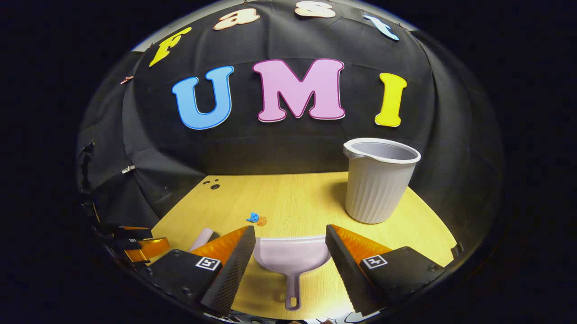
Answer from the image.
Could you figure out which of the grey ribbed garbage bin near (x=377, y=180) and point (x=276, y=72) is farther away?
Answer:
Point (x=276, y=72).
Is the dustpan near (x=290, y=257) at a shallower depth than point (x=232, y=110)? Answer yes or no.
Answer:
Yes.
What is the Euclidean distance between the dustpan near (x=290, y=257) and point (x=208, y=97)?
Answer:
Roughly 73.4 cm.
